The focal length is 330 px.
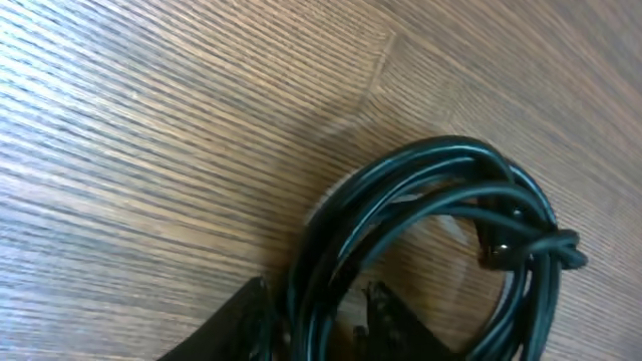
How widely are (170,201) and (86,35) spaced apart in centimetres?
4.9

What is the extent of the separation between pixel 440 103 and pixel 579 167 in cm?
9.7

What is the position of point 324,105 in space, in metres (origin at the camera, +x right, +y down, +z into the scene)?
(0.001, -0.026, 0.111)

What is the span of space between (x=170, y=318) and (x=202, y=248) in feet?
0.082

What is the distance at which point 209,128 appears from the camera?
3.90 inches

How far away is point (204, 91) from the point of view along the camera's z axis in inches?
3.81

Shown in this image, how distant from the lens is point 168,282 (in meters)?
0.102

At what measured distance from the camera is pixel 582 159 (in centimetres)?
16.7

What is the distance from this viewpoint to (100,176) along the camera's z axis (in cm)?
9.1

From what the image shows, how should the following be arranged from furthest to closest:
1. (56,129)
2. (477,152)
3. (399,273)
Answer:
(399,273) → (477,152) → (56,129)

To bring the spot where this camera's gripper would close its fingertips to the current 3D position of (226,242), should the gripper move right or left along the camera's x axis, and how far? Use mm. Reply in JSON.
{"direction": "left", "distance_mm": 30}

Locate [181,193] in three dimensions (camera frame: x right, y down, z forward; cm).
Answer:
(-4.3, 0.4, 9.9)

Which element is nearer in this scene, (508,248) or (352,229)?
(352,229)

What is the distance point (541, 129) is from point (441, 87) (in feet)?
0.204

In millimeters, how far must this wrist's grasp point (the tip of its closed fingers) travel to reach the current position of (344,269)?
12

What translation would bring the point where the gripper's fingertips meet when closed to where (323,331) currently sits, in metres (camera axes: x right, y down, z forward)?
(0.002, 0.014, 0.008)

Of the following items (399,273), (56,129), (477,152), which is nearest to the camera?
(56,129)

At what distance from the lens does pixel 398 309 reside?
0.073 m

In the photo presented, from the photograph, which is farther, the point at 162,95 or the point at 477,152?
the point at 477,152

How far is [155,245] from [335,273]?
56 mm

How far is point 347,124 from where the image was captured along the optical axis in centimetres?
11.5

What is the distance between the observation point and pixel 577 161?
16.5cm

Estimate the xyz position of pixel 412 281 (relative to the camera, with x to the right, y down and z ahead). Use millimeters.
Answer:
(39, 42, 137)

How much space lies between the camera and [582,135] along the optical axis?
163 millimetres

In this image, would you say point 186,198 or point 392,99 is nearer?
point 186,198

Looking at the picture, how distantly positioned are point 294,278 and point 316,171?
0.119 ft

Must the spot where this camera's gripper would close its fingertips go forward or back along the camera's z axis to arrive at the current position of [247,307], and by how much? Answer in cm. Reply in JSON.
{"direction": "back", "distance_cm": 2.1}
